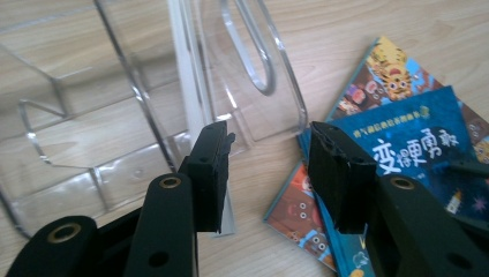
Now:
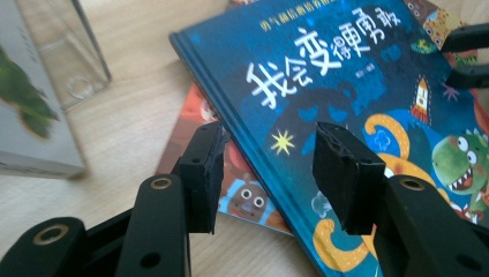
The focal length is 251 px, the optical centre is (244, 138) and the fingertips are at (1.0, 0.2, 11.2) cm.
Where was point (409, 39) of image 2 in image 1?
[460, 159]
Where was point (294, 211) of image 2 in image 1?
[341, 258]
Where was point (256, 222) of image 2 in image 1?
[317, 258]
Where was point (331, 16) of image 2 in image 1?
[404, 132]
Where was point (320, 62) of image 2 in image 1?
[386, 166]
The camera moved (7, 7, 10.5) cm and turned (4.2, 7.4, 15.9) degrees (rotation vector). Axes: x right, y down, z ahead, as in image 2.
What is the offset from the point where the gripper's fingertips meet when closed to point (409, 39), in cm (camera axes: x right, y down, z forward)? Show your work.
Match in image 1: (460, 159)
Lens distortion: small
Corrected for the turn = (460, 159) rotated by (-4.2, -7.4, -15.9) degrees = (409, 124)
Disparity in y = 124 - 39 = 85 px
Pixels from centre = 124 - 138 = -14 px
Depth = (focal length * move down - pixels from centre * move ahead) / disparity = (251 * 7 - (-14) * 10.5) / 85 = (1757 - (-147)) / 85 = 1904 / 85 = 22.4 cm
Right of the camera: about 14.9 cm
Down from the camera: about -8.9 cm
Offset = (right, down, depth) - fingertips = (14.9, -8.9, 22.4) - (1.0, 0.2, 11.2) = (13.9, -9.1, 11.2) cm
Is that point where the fingertips would close? no
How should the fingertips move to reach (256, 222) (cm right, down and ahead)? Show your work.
Match in image 1: (317, 258)
Lens distortion: small
Corrected for the turn = (317, 258) rotated by (-4.2, -7.4, -15.9) degrees = (317, 256)
Disparity in x = 317 - 256 = 61 px
Pixels from centre = 317 - 244 = 73 px
Depth = (focal length * move right - pixels from centre * move ahead) / disparity = (251 * 7 - 73 * 10.5) / 61 = (1757 - 766.5) / 61 = 990.5 / 61 = 16.2 cm
Right of the camera = (x - centre x) * depth / focal length = (256 - 244) * 16.2 / 251 = 0.8 cm
Down from the camera = (y - centre y) * depth / focal length = (222 - 138) * 16.2 / 251 = 5.4 cm
Offset = (right, down, depth) - fingertips = (0.8, 5.4, 16.2) - (1.0, 0.2, 11.2) = (-0.2, 5.2, 5.0) cm
Is that point where the fingertips would close? no
